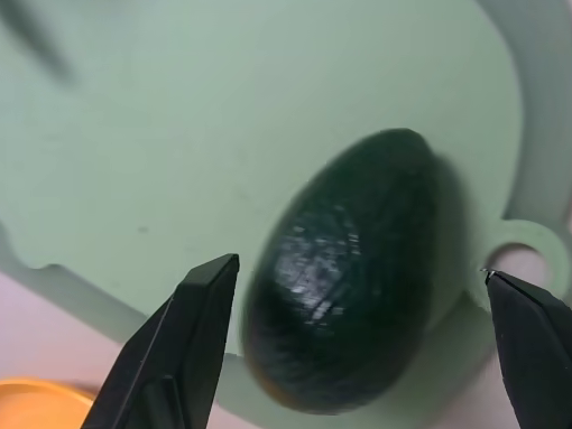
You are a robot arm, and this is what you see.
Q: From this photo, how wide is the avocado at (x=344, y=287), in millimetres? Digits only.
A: 48
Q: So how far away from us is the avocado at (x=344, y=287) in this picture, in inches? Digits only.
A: 4.2
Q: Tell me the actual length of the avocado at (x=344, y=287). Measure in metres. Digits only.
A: 0.086
